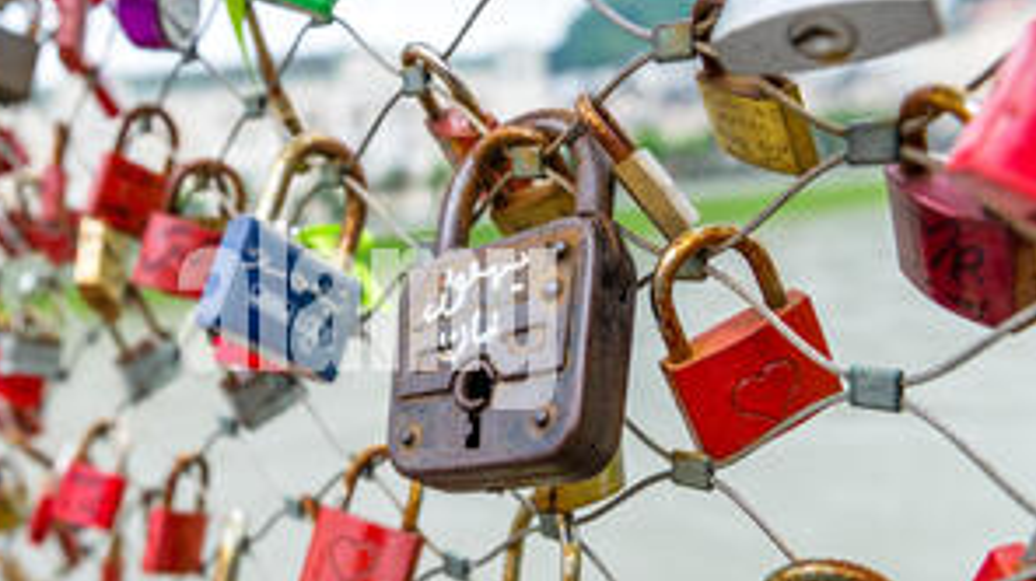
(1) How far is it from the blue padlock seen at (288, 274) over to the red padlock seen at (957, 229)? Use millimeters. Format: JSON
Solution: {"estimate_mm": 193}
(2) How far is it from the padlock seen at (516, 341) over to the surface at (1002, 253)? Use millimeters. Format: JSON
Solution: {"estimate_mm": 114}
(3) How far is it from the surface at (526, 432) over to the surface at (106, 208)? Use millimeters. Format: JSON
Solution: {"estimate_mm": 283}
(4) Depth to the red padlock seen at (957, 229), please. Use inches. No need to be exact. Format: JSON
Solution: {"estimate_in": 13}
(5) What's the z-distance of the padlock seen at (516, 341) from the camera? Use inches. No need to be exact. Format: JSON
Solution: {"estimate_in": 14}
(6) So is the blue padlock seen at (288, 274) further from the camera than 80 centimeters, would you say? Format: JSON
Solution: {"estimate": false}
